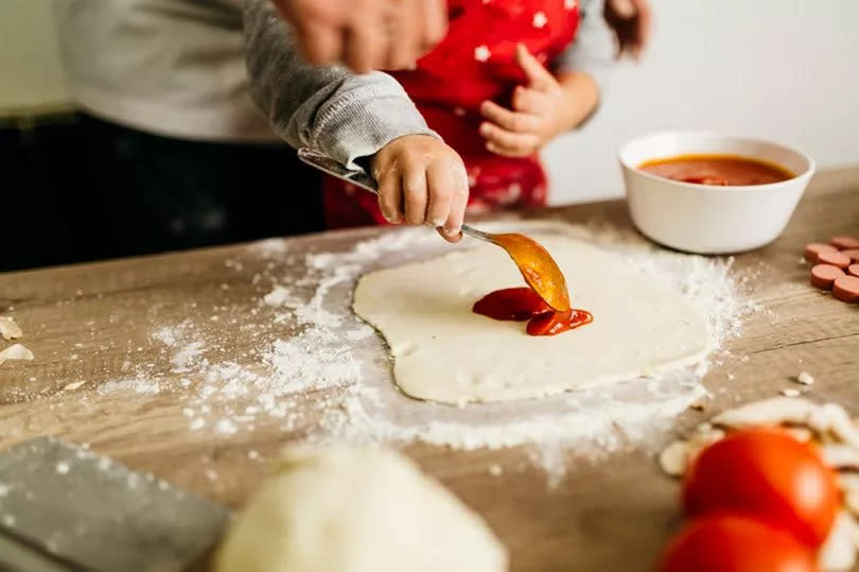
extra depth of the spot at 428,438 over the red tomato at 765,483 - 10.8 centimeters
estimated depth of the pizza dough at 506,348 - 83.5 centimeters
farther from lens, the metal spoon or the white bowl rim - the white bowl rim
depth separation the white ceramic bowl at 711,204 to the spot at 494,189 - 15.1 centimeters
